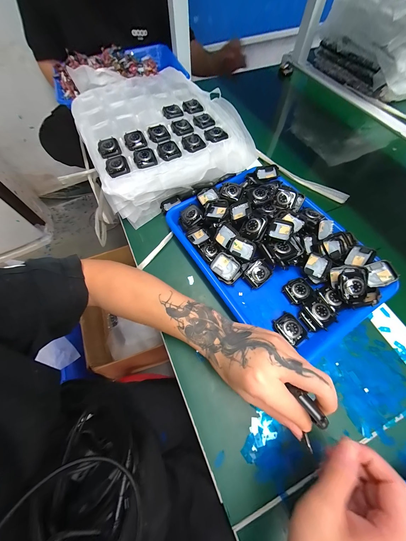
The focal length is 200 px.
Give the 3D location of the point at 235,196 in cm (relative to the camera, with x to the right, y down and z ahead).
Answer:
(5.9, -13.6, 36.6)

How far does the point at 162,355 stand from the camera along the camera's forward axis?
0.83m

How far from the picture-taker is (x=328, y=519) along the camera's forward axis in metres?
0.16

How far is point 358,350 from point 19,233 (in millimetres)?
1502

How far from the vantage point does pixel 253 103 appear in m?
0.82

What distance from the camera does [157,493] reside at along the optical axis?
311mm

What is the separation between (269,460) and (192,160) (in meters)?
0.46

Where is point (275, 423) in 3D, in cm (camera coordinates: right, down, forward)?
(9.3, 19.6, 25.5)

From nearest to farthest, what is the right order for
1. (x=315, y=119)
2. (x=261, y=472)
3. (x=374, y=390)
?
(x=261, y=472)
(x=374, y=390)
(x=315, y=119)

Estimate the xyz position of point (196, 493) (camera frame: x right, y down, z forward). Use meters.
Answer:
(-0.011, 0.367, 0.328)

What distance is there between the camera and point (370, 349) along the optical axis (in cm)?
29.1

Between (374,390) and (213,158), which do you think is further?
(213,158)

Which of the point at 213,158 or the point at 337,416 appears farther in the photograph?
the point at 213,158

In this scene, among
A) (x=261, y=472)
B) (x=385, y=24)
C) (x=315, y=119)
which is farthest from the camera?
(x=315, y=119)

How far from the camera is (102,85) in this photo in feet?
1.53

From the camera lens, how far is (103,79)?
46.1cm

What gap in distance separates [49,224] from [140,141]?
1265mm

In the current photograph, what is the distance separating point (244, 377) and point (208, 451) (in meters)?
0.15

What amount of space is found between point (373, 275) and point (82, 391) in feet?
1.91

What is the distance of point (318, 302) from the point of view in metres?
0.30

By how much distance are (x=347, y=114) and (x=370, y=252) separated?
0.62 m

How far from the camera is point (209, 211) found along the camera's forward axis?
36.4cm
